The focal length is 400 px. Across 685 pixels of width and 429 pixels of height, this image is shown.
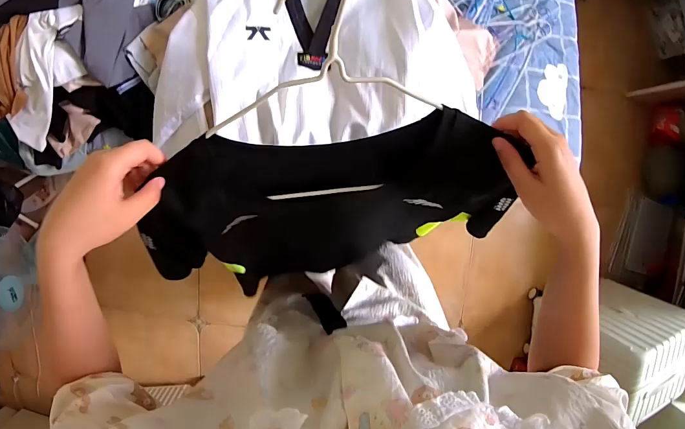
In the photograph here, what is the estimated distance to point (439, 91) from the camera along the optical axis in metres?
0.800

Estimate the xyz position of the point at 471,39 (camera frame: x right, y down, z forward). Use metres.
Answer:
(0.317, -0.398, 0.842)

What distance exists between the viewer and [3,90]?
646 millimetres

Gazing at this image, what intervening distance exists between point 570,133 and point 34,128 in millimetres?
1417

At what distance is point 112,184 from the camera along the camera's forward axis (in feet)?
0.966

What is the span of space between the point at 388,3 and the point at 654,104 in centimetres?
166.6

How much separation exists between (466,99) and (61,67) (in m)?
0.924

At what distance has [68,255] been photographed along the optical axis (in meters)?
0.280

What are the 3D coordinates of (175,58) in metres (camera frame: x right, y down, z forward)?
(-0.342, -0.317, 0.723)

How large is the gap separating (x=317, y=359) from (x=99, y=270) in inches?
51.43

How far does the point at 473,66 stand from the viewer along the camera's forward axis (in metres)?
0.850

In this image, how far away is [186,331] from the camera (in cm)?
139.8

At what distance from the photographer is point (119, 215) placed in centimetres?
30.8

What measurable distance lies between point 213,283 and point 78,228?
116.7cm

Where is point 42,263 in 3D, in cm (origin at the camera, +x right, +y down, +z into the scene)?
(-26.3, 5.5, 28.1)

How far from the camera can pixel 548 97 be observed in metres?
0.949

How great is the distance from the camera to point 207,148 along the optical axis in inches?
12.94

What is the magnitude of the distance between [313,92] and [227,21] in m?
0.232
